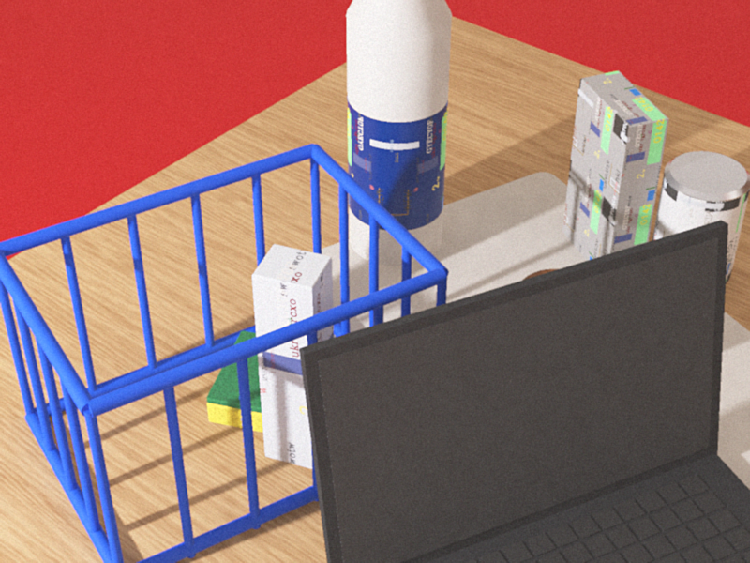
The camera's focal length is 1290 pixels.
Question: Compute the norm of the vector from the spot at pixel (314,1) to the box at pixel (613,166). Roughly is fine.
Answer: A string stretched from the spot at pixel (314,1) to the box at pixel (613,166) would measure 2509 mm.

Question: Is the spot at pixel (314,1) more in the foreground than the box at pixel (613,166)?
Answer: No.

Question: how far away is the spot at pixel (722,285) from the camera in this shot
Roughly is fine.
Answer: The camera is separated from the spot at pixel (722,285) by 923 mm.

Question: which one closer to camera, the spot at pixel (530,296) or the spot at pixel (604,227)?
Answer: Of the spot at pixel (530,296) and the spot at pixel (604,227), the camera is closer to the spot at pixel (530,296).

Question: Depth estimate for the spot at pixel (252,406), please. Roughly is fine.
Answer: The camera sees the spot at pixel (252,406) at a depth of 1008 mm.

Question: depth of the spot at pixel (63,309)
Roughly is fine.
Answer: The spot at pixel (63,309) has a depth from the camera of 1143 mm.

